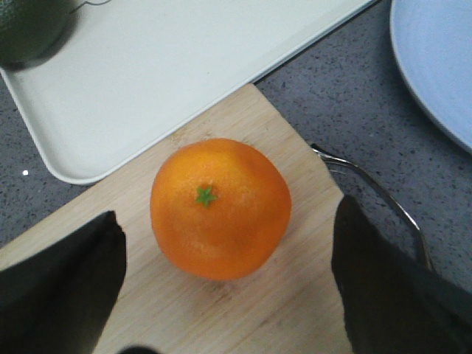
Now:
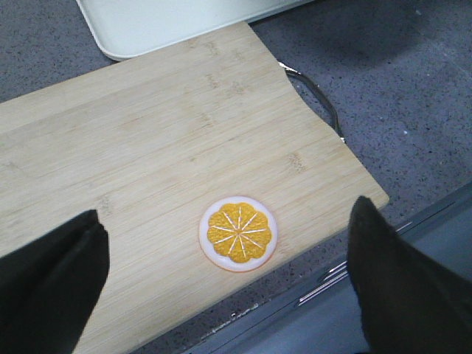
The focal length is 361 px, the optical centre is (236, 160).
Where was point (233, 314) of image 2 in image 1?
out of view
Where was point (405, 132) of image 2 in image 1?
out of view
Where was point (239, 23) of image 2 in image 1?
[242, 89]
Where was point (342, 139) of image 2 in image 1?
hidden
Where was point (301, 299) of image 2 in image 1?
out of view
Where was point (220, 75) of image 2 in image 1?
hidden
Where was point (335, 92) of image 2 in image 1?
[413, 183]
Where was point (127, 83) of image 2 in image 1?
hidden
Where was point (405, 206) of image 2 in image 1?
out of view
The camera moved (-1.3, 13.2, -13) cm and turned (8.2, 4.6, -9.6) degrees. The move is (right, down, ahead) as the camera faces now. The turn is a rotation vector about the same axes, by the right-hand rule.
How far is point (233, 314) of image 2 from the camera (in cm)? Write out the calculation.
Same point in image 1: out of view, so can't triangulate
Depth by eye ≈ 25.7 cm
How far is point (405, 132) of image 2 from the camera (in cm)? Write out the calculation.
Same point in image 1: out of view, so can't triangulate
Depth by eye ≈ 33.9 cm
